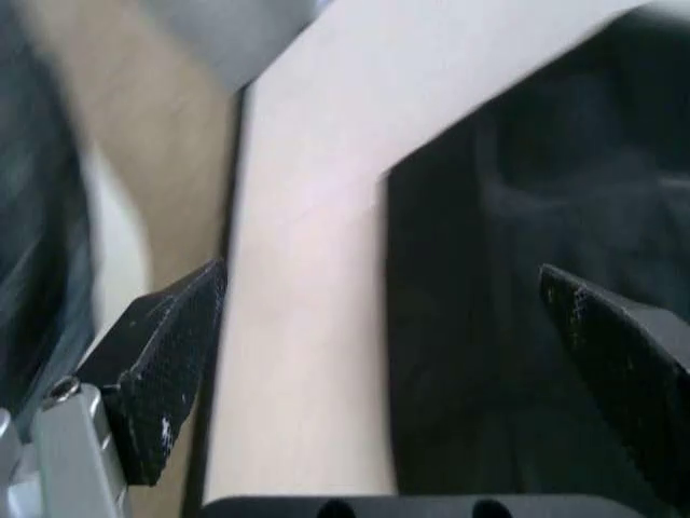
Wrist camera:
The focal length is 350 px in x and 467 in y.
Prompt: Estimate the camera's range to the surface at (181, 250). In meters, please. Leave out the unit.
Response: 0.649

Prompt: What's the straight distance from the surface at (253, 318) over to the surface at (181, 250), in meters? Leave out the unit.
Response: 0.195

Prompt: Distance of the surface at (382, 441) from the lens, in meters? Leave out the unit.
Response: 0.360

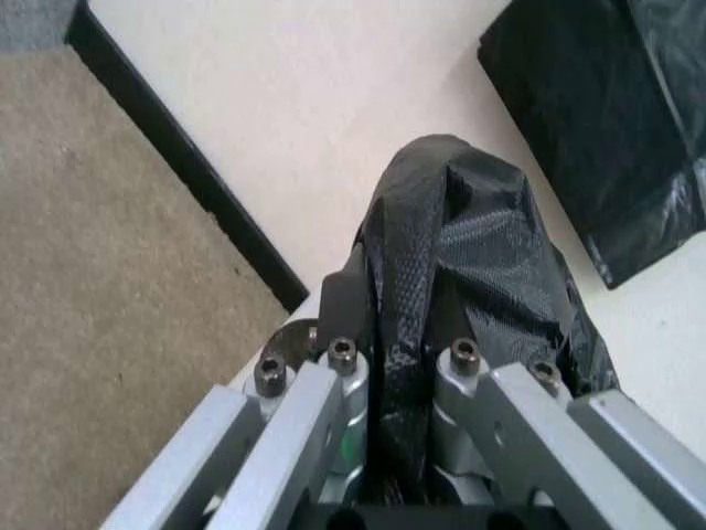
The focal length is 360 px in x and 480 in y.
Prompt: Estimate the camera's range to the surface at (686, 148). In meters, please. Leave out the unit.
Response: 0.376

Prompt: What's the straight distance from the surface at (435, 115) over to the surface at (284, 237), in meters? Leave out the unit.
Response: 0.267

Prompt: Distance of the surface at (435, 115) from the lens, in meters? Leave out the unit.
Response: 0.456

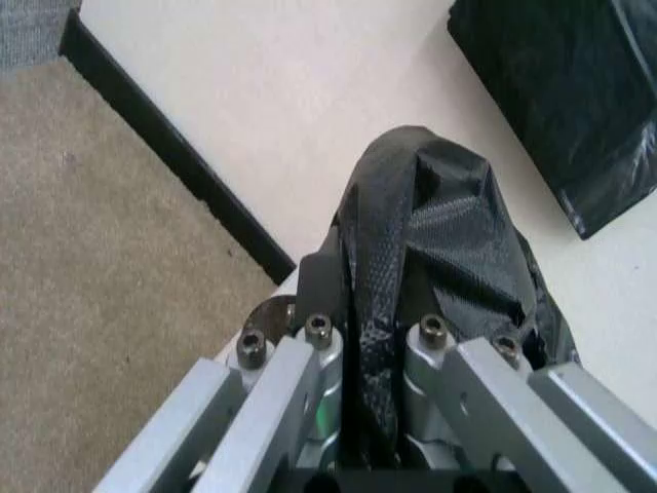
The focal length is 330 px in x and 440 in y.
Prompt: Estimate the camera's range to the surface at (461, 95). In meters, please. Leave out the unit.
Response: 0.437

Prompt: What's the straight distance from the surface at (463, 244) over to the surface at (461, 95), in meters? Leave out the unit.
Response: 0.361

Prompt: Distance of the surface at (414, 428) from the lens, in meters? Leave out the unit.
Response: 0.093

